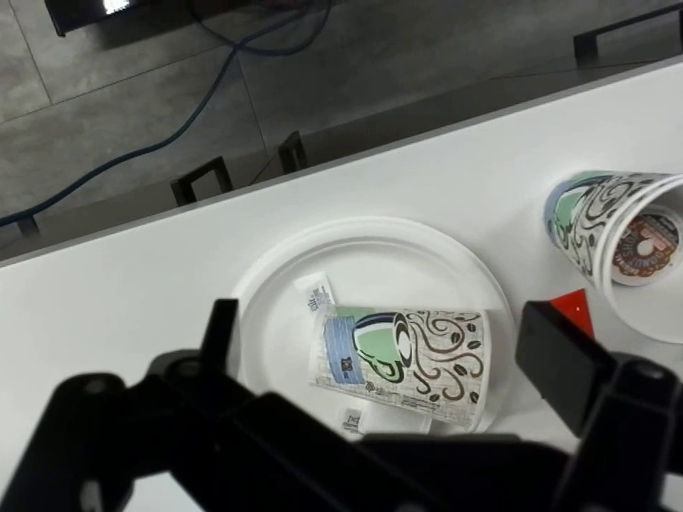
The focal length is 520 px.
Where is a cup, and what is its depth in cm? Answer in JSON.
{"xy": [404, 358], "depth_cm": 33.8}
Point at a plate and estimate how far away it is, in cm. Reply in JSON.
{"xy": [394, 265], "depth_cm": 39.2}
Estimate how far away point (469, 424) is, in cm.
33.9
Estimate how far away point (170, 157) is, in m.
1.259
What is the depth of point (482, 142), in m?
0.366
